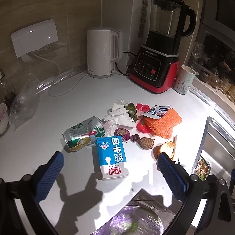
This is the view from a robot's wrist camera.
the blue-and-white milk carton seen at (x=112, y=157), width 0.065m
